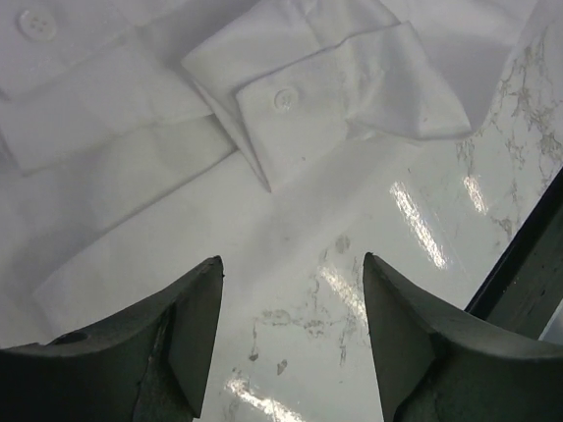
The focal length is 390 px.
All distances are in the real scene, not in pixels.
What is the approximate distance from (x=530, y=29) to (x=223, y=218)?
1.063ft

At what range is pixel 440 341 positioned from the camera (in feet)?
0.228

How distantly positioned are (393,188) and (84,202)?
0.203 m

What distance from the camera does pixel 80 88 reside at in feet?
0.498

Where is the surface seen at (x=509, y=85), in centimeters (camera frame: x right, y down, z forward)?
(20.3, -11.2, 33.4)

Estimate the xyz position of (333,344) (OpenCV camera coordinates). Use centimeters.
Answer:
(3.9, 9.9, 28.2)

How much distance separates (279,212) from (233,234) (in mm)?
32

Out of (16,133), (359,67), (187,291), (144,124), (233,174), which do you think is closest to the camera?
(187,291)

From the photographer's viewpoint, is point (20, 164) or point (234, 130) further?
point (234, 130)

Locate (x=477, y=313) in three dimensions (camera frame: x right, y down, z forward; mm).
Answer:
(198, 104, 379)

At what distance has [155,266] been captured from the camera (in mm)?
204

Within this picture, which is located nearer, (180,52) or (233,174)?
(180,52)

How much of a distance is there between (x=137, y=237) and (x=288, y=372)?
142mm

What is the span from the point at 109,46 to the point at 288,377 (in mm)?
224

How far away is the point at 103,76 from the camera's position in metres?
0.156

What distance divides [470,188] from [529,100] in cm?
11.1

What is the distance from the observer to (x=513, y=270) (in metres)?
0.400

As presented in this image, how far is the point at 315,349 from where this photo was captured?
0.274 metres

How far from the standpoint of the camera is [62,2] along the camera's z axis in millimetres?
148

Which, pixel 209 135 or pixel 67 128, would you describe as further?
pixel 209 135

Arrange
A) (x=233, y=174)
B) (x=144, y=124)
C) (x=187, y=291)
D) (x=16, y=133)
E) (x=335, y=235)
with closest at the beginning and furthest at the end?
(x=187, y=291) < (x=16, y=133) < (x=144, y=124) < (x=233, y=174) < (x=335, y=235)

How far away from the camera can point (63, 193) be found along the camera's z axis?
0.177 m

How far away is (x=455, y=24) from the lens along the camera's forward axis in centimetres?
26.8
